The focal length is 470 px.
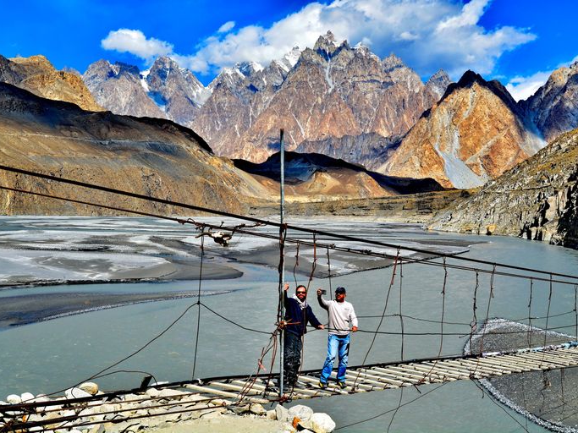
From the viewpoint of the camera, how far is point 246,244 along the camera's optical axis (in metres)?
46.4

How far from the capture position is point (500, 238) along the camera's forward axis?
61666 millimetres

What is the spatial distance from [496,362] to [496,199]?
212 feet

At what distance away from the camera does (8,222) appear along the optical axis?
61.6m

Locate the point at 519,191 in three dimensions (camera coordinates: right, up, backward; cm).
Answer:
(3249, 351, -6650)

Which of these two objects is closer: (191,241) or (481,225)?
(191,241)

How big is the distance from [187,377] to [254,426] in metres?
3.81

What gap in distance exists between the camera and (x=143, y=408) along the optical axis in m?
8.65

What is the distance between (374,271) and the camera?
103 feet

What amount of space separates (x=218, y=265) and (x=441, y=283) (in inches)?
579

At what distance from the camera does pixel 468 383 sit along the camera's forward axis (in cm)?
1210

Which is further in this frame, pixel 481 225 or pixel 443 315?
pixel 481 225

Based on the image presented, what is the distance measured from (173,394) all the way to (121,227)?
58.9 meters

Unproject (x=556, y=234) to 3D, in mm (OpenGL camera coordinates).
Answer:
(30542, -2089, -53763)

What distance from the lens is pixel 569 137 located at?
68851 millimetres

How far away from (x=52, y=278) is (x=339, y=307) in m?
20.5

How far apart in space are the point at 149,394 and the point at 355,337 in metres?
8.06

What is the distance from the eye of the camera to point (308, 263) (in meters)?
34.1

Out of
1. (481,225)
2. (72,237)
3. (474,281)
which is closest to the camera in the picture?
(474,281)

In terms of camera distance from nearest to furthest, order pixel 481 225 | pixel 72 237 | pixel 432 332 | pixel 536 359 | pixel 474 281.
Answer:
1. pixel 536 359
2. pixel 432 332
3. pixel 474 281
4. pixel 72 237
5. pixel 481 225

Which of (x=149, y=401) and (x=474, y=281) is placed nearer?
(x=149, y=401)

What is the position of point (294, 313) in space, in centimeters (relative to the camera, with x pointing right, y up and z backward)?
(9, -177, -863)

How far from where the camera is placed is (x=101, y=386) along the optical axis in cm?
1112
